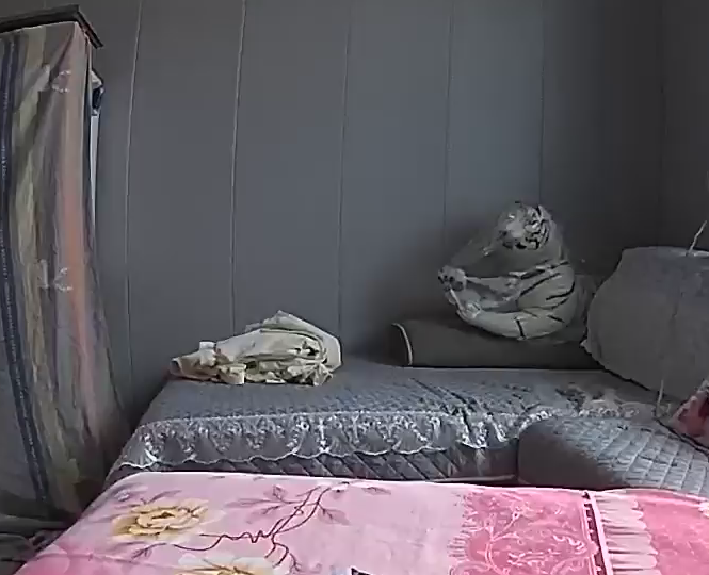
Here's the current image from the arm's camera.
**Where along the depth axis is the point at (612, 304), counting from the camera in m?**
2.26 metres.

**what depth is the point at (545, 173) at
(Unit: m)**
2.58 metres.

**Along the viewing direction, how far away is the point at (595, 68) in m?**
2.59 metres.

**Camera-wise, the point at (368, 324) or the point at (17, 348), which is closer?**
The point at (17, 348).

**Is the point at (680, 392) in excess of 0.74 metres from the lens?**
Yes.

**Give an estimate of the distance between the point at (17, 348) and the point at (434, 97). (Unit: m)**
1.72 metres.

